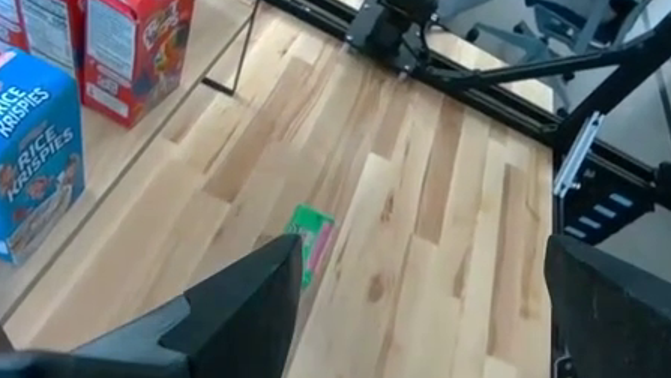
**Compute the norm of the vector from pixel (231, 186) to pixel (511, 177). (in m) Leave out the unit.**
0.451

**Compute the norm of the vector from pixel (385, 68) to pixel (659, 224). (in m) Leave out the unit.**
2.201

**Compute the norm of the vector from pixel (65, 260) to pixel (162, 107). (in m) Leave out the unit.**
0.184

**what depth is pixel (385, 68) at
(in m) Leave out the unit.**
0.825

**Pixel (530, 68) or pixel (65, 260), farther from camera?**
pixel (530, 68)

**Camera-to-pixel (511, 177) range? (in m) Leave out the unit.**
0.781

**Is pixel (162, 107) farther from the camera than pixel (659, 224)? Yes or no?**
no

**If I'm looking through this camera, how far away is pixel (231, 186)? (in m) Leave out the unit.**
0.603

